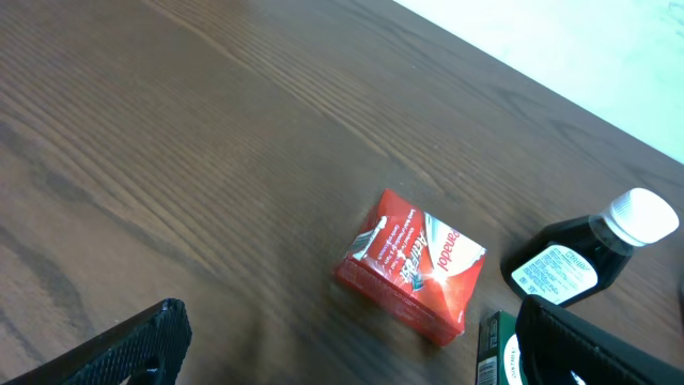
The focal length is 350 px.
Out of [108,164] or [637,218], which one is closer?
[637,218]

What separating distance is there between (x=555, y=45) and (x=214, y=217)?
1.741 feet

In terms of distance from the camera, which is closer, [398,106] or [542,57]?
[398,106]

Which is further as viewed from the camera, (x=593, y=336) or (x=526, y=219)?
(x=526, y=219)

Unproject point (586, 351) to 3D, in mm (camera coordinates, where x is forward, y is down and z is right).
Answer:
(69, 32, 48)

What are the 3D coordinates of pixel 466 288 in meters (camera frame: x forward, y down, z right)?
(0.222, 0.061, 0.079)

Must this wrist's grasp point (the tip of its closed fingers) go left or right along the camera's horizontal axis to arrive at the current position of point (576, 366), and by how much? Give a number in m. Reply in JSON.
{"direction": "right", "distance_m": 0.049}

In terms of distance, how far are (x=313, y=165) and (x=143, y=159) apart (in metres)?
0.13

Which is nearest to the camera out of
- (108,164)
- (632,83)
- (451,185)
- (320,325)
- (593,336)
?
(593,336)

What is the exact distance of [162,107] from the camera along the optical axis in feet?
0.93

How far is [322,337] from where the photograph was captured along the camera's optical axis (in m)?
0.21

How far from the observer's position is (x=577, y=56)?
496mm

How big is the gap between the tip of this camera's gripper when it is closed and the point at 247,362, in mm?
122

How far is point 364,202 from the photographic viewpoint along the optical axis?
0.28m

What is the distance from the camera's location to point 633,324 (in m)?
0.28

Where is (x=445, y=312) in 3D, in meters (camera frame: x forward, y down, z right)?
(0.209, 0.072, 0.061)

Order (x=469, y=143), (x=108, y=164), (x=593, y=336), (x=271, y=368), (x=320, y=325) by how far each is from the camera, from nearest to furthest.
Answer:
(x=593, y=336) → (x=271, y=368) → (x=320, y=325) → (x=108, y=164) → (x=469, y=143)

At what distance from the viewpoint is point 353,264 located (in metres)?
0.22

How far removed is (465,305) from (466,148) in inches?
8.01

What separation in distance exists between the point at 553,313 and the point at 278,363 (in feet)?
0.51

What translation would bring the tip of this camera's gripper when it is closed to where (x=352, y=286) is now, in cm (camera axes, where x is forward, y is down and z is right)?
(13.6, 2.8, 0.7)

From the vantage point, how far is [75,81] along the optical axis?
274mm

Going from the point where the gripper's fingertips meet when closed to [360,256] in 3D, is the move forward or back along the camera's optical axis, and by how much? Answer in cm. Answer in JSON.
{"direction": "forward", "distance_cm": 12.0}

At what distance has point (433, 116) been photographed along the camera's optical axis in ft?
1.28

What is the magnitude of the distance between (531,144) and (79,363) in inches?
17.94

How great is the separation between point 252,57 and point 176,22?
0.09 m

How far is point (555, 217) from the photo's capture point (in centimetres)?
34.3
